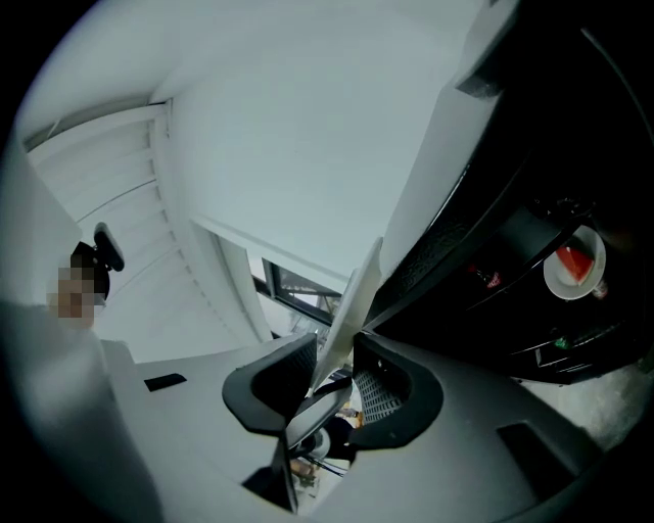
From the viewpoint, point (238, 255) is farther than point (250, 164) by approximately 0.7 metres.
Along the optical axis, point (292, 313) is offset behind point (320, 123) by 1.2 metres.
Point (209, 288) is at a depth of 1.5 metres.
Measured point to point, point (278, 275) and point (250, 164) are 1.0 metres apart.
